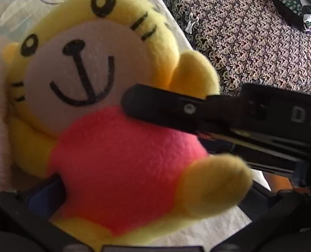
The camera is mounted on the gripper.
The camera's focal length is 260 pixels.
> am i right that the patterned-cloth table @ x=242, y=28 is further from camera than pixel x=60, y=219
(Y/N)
Y
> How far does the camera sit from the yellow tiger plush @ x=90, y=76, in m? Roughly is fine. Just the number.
0.13
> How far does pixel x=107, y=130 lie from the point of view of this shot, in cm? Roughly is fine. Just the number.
13
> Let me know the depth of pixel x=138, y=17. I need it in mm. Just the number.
142
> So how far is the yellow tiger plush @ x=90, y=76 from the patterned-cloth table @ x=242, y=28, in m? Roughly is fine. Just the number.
0.58
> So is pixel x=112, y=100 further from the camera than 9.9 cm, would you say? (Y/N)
Y
